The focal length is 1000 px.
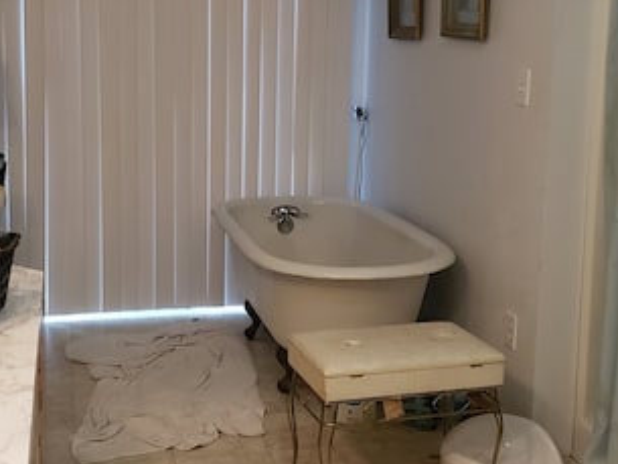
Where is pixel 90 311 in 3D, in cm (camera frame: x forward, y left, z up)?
(475, 104, -37)

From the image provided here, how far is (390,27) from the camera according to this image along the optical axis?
4.47m

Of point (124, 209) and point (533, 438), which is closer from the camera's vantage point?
point (533, 438)

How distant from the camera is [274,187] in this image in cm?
488

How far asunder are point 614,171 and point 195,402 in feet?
5.69

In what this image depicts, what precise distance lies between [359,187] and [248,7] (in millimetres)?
1049

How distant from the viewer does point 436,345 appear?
119 inches

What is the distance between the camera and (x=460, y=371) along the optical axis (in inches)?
116

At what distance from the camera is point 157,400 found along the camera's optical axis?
3.79 m

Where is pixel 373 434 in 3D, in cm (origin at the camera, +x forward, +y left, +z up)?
(355, -23, -71)

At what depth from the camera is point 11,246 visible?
6.82ft

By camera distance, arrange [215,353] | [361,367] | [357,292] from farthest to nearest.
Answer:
[215,353] > [357,292] > [361,367]

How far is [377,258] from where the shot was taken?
4308 mm

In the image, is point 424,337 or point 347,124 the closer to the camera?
point 424,337

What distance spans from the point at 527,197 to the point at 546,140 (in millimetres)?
215

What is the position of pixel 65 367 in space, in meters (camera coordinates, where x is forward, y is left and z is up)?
(4.11, 1.00, -0.56)

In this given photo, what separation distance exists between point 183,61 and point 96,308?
1.24m

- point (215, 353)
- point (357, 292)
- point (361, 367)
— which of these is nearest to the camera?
point (361, 367)

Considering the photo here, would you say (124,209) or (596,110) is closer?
(596,110)

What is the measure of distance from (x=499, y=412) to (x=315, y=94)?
2210 millimetres

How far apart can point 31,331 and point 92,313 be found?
111 inches

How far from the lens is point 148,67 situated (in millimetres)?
4575

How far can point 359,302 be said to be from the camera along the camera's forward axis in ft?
11.7
